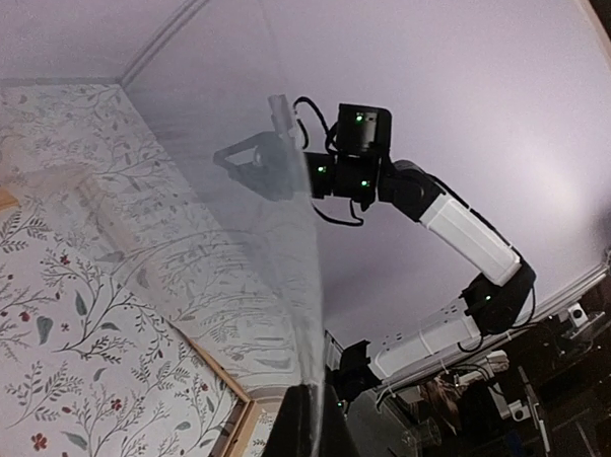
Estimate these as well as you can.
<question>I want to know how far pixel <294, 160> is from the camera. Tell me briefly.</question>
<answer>Pixel <294, 160> is at a depth of 430 mm.</answer>
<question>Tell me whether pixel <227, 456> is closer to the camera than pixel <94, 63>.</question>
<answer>yes</answer>
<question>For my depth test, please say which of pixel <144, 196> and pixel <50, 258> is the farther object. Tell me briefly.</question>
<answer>Of the pair pixel <144, 196> and pixel <50, 258>, the one farther out is pixel <144, 196>.</answer>
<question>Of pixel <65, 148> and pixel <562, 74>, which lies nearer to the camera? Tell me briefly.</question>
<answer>Pixel <65, 148> and pixel <562, 74> differ in depth, and the closer of them is pixel <65, 148>.</answer>
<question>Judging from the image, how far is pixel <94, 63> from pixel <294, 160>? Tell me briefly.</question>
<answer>The straight-line distance between pixel <94, 63> and pixel <294, 160> is 483 mm.</answer>
